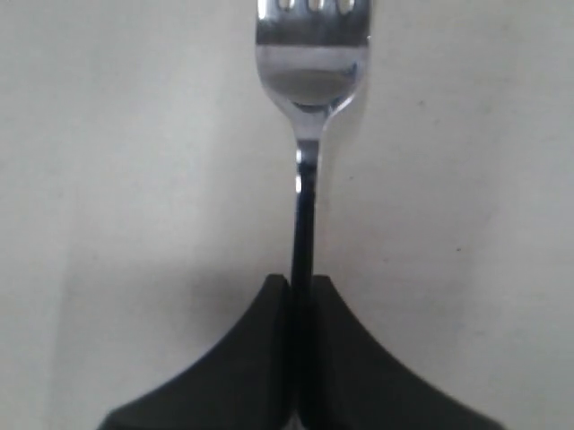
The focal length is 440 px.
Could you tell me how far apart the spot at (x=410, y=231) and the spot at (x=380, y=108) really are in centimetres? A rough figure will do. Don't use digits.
four centimetres
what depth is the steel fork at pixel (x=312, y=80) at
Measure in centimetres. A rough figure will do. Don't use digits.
eleven centimetres
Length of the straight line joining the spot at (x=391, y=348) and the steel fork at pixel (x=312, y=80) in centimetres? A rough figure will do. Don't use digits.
eight centimetres
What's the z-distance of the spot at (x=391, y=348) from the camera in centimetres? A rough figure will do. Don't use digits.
thirteen centimetres
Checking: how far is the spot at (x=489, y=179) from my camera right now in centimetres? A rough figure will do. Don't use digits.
thirteen centimetres
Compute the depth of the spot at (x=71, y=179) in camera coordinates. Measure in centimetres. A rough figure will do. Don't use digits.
thirteen centimetres
